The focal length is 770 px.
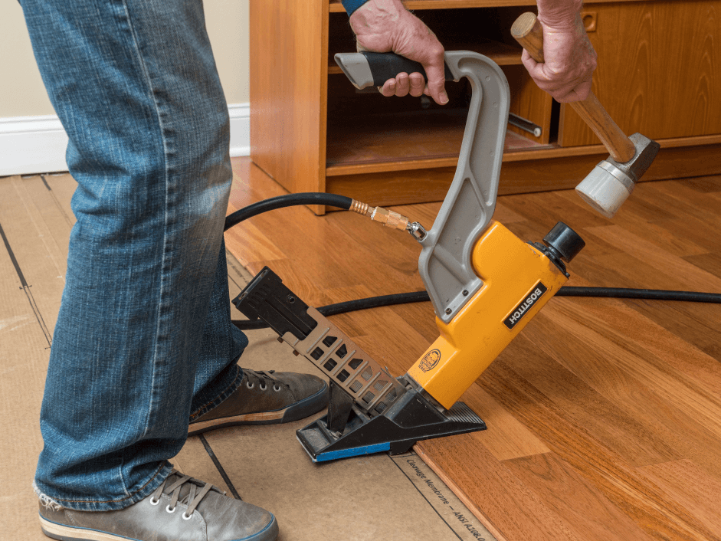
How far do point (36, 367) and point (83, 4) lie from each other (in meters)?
0.80

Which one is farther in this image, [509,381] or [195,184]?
[509,381]

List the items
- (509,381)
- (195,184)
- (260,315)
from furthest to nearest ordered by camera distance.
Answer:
(509,381), (260,315), (195,184)

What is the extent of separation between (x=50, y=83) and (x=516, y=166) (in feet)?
5.66

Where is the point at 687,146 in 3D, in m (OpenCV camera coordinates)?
(1.03, -0.39, 2.45)

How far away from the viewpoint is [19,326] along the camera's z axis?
1448mm

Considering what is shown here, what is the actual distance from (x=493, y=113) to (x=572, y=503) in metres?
0.54

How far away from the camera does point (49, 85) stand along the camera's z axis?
0.75 metres

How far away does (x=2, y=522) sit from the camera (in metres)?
0.97

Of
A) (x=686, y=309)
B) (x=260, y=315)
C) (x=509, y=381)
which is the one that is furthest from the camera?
(x=686, y=309)

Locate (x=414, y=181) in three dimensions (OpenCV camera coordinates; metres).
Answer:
(0.15, -0.25, 2.21)

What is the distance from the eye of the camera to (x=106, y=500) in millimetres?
905

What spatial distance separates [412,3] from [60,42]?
1.37 meters

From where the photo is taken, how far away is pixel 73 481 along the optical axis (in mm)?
882

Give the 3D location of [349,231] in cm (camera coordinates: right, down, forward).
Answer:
(-3, -10, 201)

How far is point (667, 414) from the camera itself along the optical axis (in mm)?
1254

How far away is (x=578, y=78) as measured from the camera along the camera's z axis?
1.00 metres

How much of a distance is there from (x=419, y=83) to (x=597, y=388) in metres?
0.65

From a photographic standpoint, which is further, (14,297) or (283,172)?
(283,172)

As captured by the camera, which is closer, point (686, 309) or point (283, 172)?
point (686, 309)

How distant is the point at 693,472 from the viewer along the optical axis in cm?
111

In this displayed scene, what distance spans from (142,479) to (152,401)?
0.13 m

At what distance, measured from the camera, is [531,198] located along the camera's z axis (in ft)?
7.52
